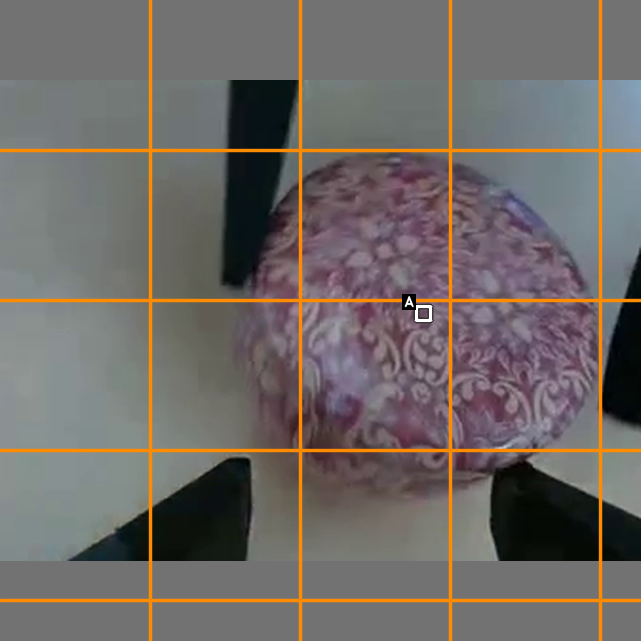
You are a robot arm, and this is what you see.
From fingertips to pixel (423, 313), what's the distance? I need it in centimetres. Around 3.3 cm to pixel (423, 313).
